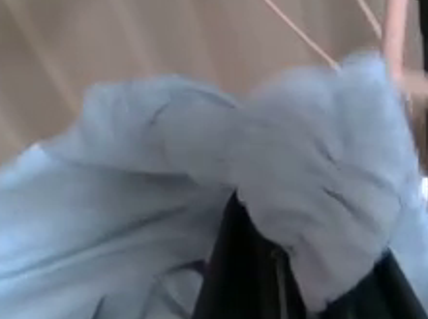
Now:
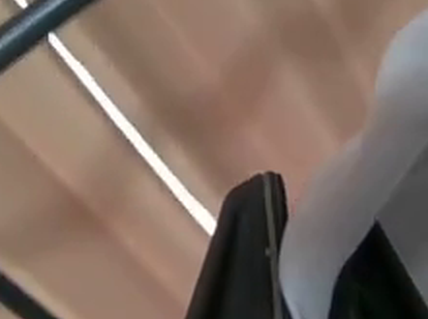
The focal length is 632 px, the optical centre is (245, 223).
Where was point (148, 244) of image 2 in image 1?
out of view
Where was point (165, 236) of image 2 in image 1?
out of view
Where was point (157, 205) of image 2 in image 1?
out of view
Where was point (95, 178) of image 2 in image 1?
out of view
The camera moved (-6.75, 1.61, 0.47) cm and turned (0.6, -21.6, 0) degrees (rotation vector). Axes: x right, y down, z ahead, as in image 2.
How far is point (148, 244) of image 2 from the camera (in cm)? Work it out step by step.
In image 1: out of view, so can't triangulate
Depth by eye ~ 73.6 cm
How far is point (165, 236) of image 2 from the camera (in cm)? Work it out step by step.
In image 1: out of view, so can't triangulate
Depth by eye ~ 73.4 cm
